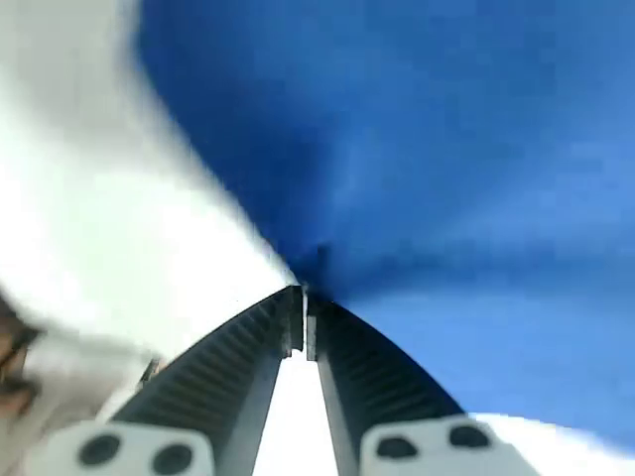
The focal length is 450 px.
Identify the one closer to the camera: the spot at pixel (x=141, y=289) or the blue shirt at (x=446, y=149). The blue shirt at (x=446, y=149), I think.
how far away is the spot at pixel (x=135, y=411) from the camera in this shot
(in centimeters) Roughly 8.2 cm.
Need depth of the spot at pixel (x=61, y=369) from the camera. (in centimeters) Maybe 20.9 cm.
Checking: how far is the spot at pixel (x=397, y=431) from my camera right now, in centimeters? Approximately 7.5 cm.
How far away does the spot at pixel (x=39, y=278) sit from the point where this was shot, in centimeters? The camera is 19.6 cm from the spot at pixel (x=39, y=278).
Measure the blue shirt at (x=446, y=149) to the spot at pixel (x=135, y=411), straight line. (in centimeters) They're about 9.5 cm apart.
